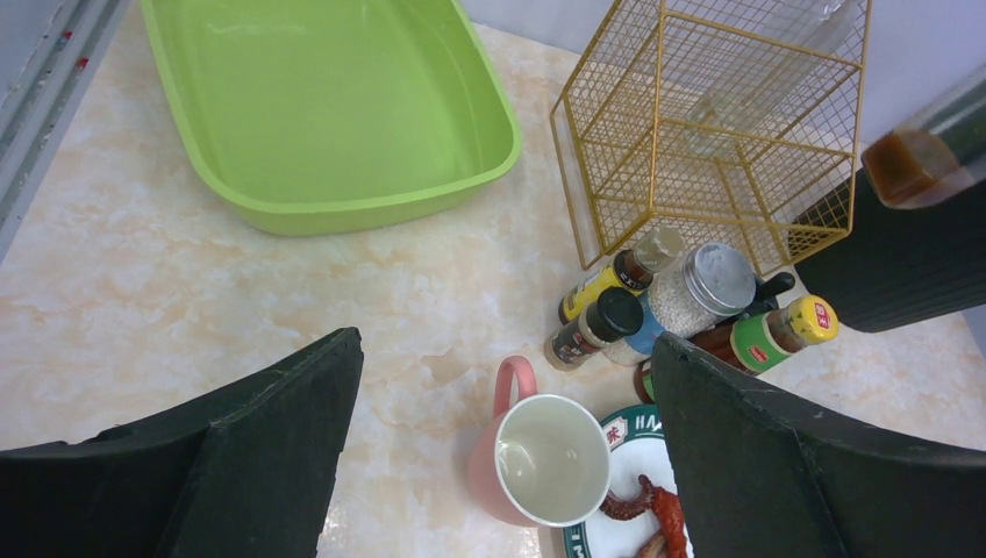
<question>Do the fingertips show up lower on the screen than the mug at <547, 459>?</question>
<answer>no</answer>
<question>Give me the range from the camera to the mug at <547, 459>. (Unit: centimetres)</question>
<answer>around 38.3 centimeters</answer>
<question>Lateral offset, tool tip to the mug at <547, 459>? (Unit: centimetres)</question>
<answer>right: 3.5 centimeters</answer>
